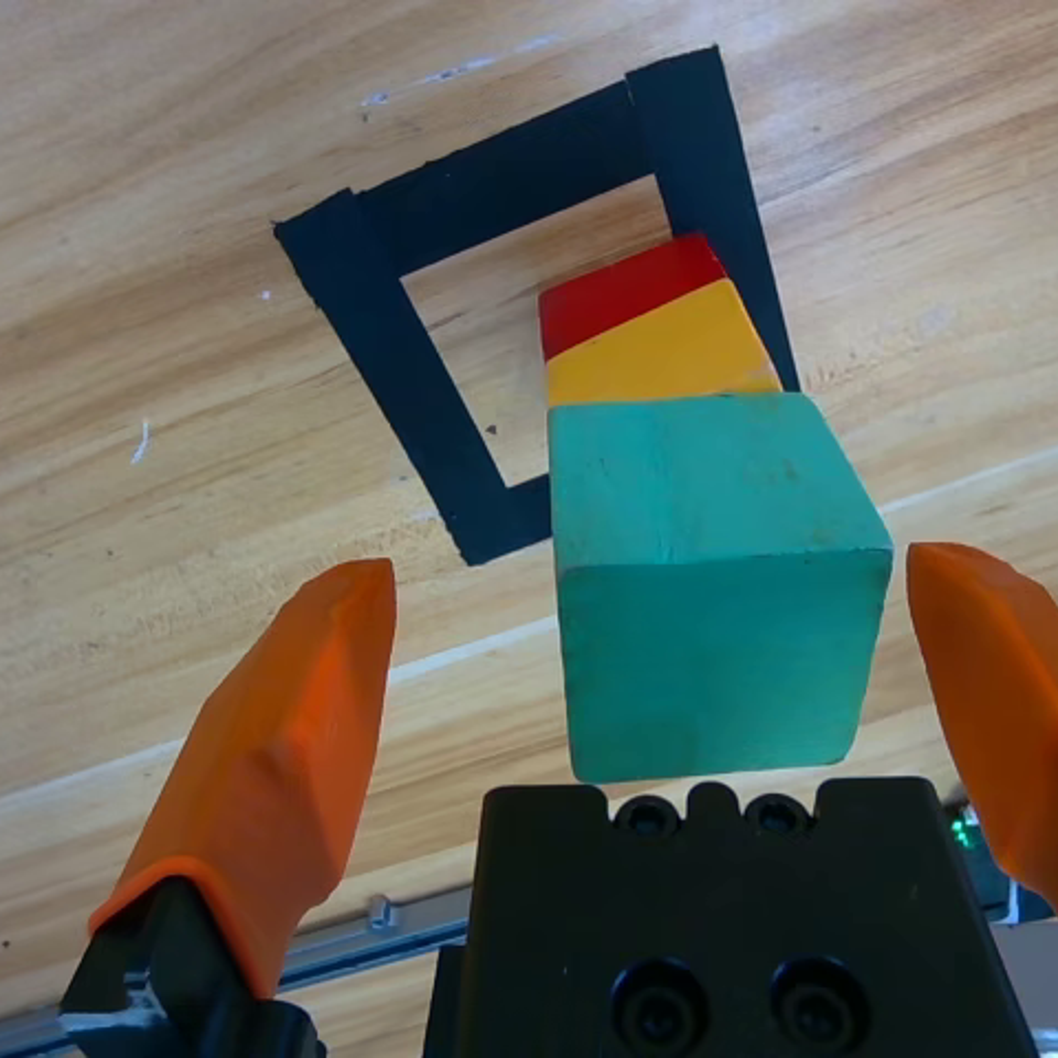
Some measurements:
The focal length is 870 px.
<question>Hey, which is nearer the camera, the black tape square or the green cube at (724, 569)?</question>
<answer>the green cube</answer>
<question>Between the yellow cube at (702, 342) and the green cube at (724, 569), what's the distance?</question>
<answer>around 54 mm</answer>
